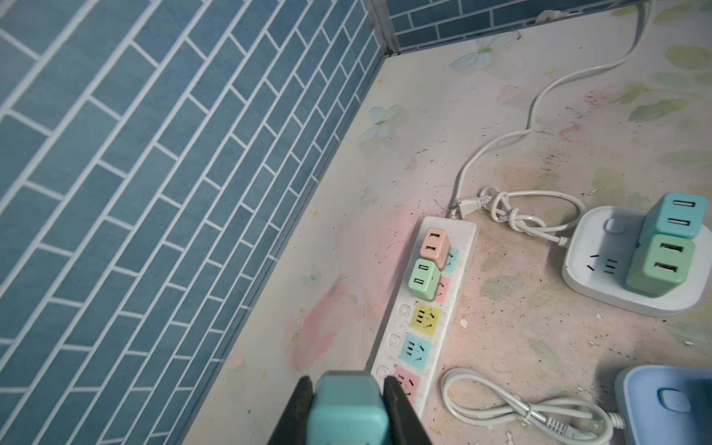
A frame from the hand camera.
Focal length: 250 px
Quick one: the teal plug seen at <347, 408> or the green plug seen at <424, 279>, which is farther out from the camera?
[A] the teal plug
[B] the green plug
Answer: [B]
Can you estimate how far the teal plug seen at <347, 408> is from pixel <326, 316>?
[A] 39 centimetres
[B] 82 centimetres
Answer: [A]
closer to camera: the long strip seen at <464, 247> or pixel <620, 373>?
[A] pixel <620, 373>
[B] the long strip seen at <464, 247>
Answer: [A]
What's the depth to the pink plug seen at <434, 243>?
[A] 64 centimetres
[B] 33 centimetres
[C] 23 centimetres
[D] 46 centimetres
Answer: [B]
